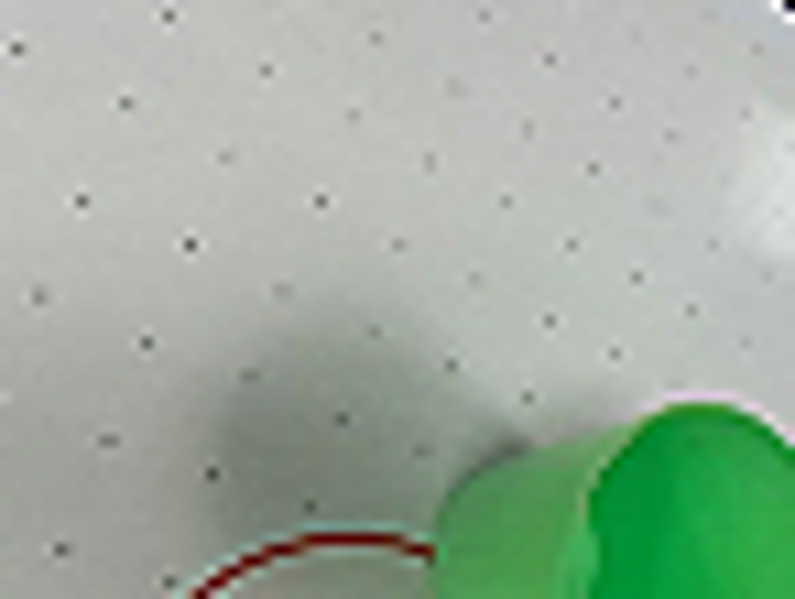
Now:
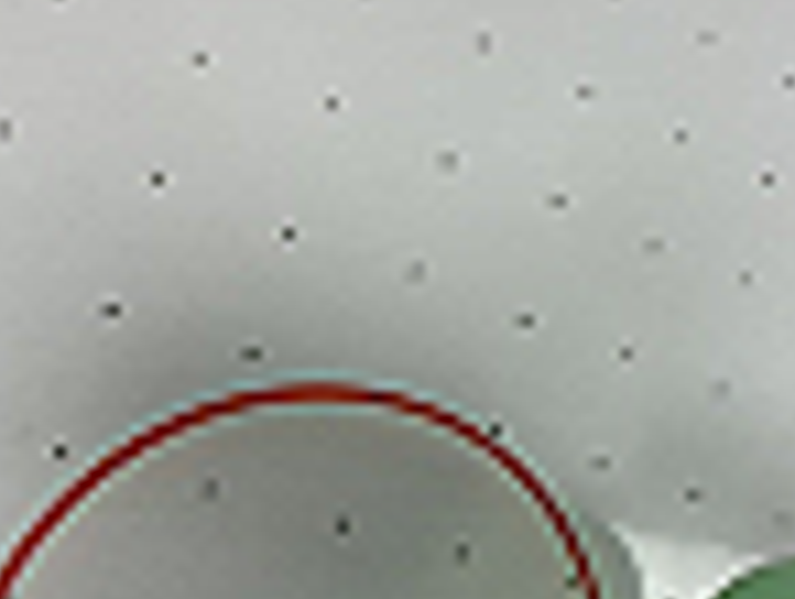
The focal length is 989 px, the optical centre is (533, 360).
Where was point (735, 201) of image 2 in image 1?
[678, 396]
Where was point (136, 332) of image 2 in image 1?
[254, 485]
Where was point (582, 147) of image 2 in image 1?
[572, 354]
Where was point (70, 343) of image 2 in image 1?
[209, 493]
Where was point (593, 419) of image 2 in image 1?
hidden
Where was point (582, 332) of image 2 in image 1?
hidden
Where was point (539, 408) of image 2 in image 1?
hidden
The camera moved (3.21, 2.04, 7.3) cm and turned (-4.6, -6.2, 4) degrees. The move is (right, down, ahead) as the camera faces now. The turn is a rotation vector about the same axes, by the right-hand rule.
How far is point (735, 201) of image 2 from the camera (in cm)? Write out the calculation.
In image 1: (678, 396)
Lens distortion: small
With the camera's turn undone = (678, 396) rotated by (4.6, 6.2, -4) degrees = (789, 302)
Shift in y = 302 - 201 = 101 px
Pixels from centre = 302 - 360 = -58 px
Depth = (focal length * move down - pixels from centre * move ahead) / shift = (989 * 2.04 - (-58) * 7.3) / 101 = (2017.56 - (-423.4)) / 101 = 2440.96 / 101 = 24.2 cm
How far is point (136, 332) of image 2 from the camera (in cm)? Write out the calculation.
In image 1: (254, 485)
Lens distortion: small
With the camera's turn undone = (254, 485) rotated by (4.6, 6.2, -4) degrees = (374, 418)
Shift in x = 374 - 136 = 238 px
Pixels from centre = 374 - 533 = -159 px
Depth = (focal length * move right - pixels from centre * move ahead) / shift = (989 * 3.21 - (-159) * 7.3) / 238 = (3174.69 - (-1160.7)) / 238 = 4335.39 / 238 = 18.2 cm
